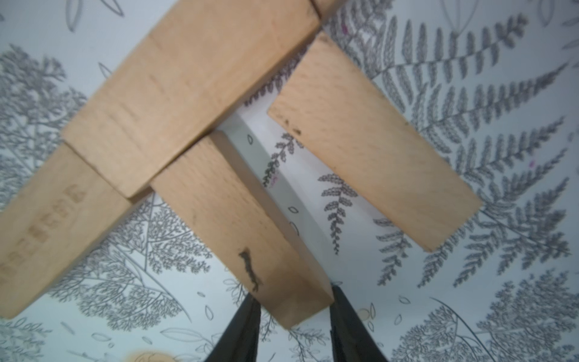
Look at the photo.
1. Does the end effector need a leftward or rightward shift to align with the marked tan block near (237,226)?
left
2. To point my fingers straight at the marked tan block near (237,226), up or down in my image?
up
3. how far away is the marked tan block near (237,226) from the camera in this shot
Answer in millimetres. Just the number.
70
